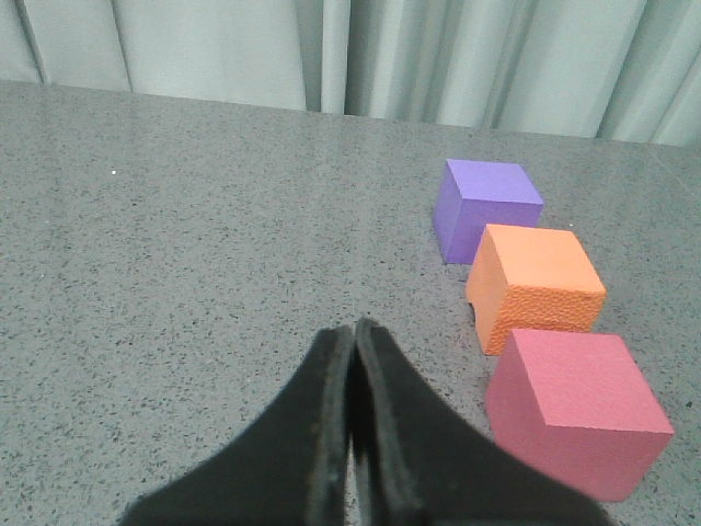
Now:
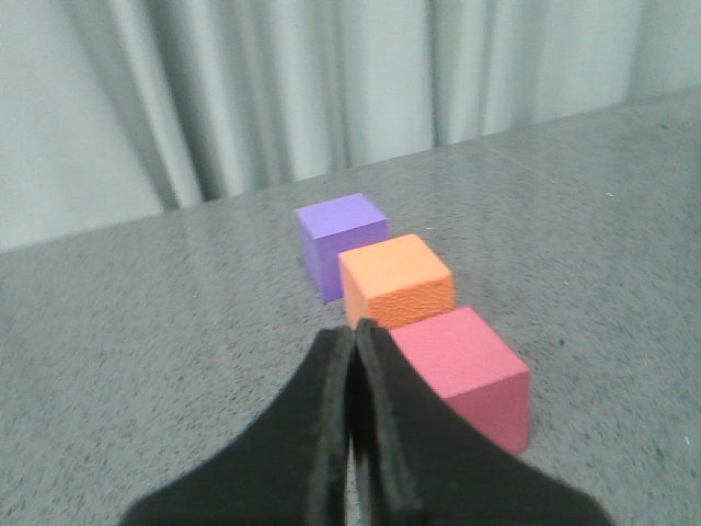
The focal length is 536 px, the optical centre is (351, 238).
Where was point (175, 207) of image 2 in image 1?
[318, 109]
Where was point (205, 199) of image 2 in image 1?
[345, 112]
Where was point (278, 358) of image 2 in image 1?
[387, 301]
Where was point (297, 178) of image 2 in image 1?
[442, 121]
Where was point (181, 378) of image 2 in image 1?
[291, 283]
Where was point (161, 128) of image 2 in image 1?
[334, 25]
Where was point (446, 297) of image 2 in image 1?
[588, 313]
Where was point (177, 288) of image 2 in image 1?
[304, 192]
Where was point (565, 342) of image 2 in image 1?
[692, 405]
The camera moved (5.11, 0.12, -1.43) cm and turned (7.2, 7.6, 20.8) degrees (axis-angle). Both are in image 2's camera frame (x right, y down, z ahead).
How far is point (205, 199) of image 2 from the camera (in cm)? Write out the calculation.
In image 1: (345, 112)
Lens distortion: small
Without the rotation = (345, 112) rotated by (-7.2, -7.6, -20.8) degrees = (243, 202)
Disparity in x = 243 − 205 = 38 px
Pixels from centre = 243 − 351 = -108 px
Depth = (focal length × move right − pixels from centre × move ahead) ÷ disparity = (536 × 5.11 − (-108) × (-1.43)) ÷ 38 = (2738.96 − 154.44) ÷ 38 = 2584.52 ÷ 38 = 68.0 cm
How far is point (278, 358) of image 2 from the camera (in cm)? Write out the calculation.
In image 1: (387, 301)
Lens distortion: small
Without the rotation = (387, 301) rotated by (-7.2, -7.6, -20.8) degrees = (350, 365)
Disparity in x = 350 − 278 = 72 px
Pixels from centre = 350 − 351 = -1 px
Depth = (focal length × move right − pixels from centre × move ahead) ÷ disparity = (536 × 5.11 − (-1) × (-1.43)) ÷ 72 = (2738.96 − 1.43) ÷ 72 = 2737.53 ÷ 72 = 38.0 cm
